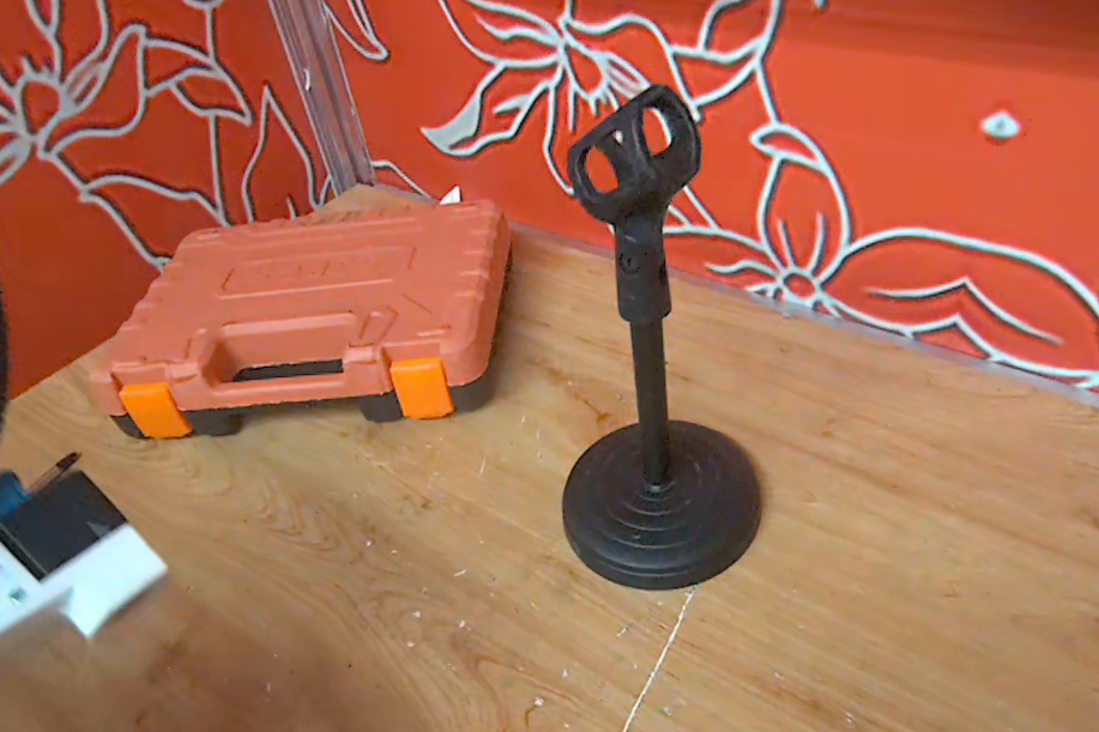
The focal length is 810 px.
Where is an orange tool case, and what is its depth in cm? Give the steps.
Location: (311, 309)
Edges: (115, 336), (498, 306)
Size in the image = sqrt((498 - 115)**2 + (336 - 306)**2) = 384 px
Physical size ~ 27.2 cm
Depth = focal length * physical size / size in the image = 810 * 27.2 / 384 = 57.4 cm
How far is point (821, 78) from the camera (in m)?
0.519
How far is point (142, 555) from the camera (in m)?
0.271
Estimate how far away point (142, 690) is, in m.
0.428
